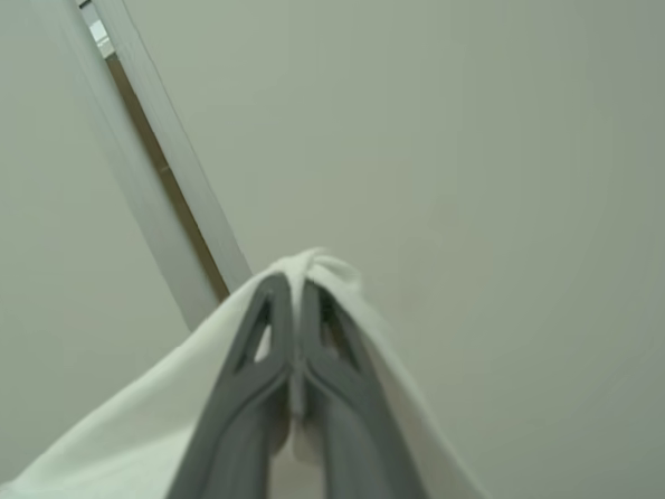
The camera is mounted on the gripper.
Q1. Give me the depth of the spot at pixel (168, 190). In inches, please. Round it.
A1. 21 in

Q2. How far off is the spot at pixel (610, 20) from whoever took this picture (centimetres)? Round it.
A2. 47 cm

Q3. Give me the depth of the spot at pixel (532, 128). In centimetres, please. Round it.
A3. 48 cm

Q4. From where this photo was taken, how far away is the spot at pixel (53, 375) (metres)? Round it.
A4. 0.58 m

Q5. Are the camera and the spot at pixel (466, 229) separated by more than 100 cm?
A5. no

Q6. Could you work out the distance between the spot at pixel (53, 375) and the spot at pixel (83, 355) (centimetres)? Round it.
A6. 5 cm

